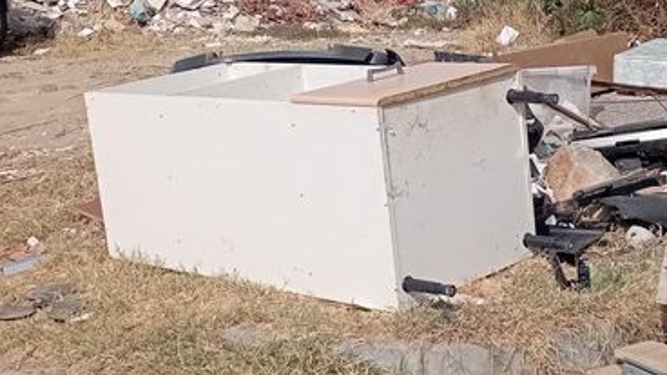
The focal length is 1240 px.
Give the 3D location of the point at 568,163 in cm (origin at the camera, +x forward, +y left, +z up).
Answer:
(596, -114, 11)

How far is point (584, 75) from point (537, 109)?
1.18ft

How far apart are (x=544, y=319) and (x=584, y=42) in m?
3.91

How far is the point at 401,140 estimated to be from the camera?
15.5 ft

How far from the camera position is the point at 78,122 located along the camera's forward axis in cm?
884

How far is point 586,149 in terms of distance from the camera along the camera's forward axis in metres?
6.05

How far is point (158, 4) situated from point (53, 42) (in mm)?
1484

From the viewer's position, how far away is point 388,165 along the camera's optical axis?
15.4ft

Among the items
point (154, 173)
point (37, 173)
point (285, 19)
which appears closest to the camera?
point (154, 173)

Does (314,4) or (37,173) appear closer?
(37,173)

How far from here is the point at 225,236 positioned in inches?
213

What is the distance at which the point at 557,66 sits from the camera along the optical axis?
796cm

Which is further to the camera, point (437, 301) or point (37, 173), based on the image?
point (37, 173)

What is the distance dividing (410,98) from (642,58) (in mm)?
3810

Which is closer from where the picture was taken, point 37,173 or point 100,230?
point 100,230

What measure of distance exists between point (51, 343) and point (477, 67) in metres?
2.10

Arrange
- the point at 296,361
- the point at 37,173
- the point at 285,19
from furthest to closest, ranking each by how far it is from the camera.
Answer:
the point at 285,19 > the point at 37,173 > the point at 296,361

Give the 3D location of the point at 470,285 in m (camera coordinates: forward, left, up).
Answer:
(5.09, -0.56, -0.40)

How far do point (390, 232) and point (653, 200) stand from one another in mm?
1571

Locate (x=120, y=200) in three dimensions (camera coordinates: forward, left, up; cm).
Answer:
(587, 98, -6)

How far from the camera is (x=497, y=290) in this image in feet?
16.5

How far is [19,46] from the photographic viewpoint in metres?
12.7

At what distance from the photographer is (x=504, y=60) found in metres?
7.79
